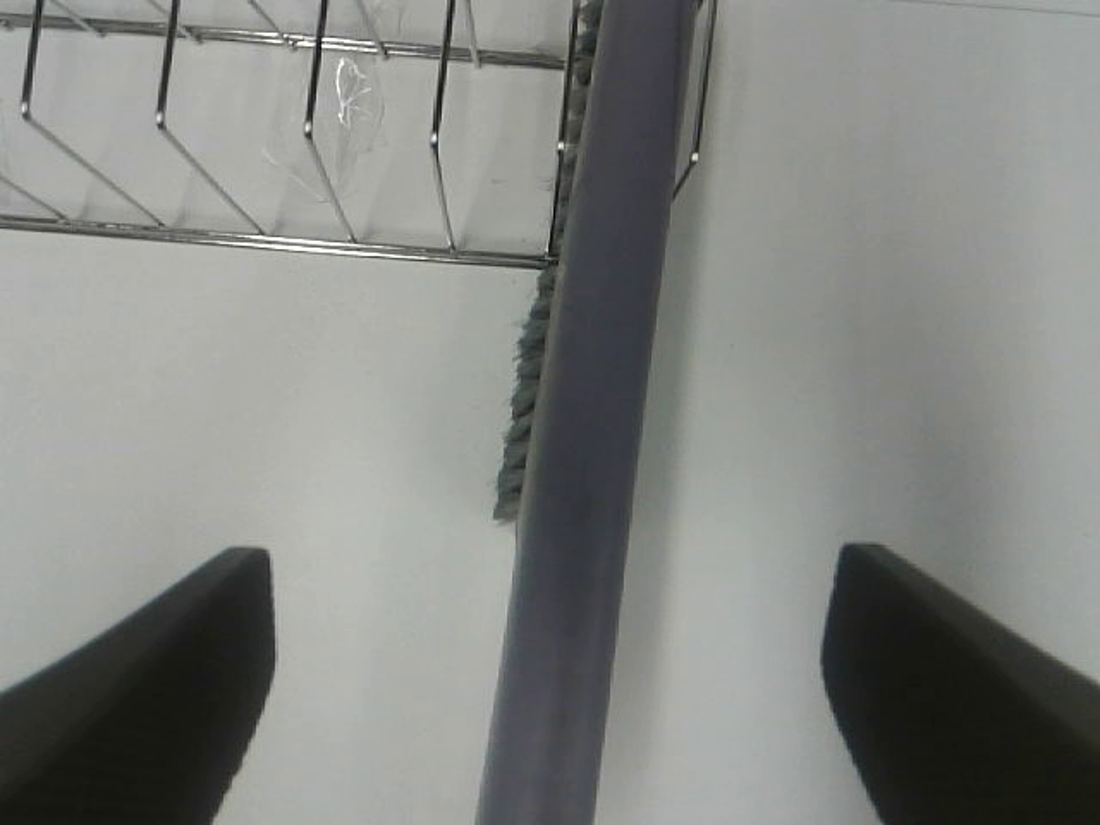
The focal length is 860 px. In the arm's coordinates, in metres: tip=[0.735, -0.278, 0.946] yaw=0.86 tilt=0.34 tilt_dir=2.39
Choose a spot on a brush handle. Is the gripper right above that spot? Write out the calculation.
Brush handle: pixel (574, 516)
Going straight down, the gripper lands at: (533, 480)
Offset right in the picture ≈ 0.011 m
Offset up in the picture ≈ -0.009 m
Picture right, in the arm's axes = (cos(yaw), sin(yaw)) = (cos(0.86), sin(0.86)) = (0.652, 0.758)
Picture up, in the arm's axes = (-sin(yaw), cos(yaw)) = (-0.758, 0.652)
Move = offset right * picture right + offset up * picture up = 0.011 * (0.652, 0.758) + (-0.009) * (-0.758, 0.652) = (0.014, 0.002) m
New position = tip + move = (0.735, -0.278) + (0.014, 0.002) = (0.749, -0.276) m
Distance to move = sqrt(0.014^2 + 0.002^2) = 0.014 m
Lined up (within 0.02 m)? 0.014 < 0.02, so yes
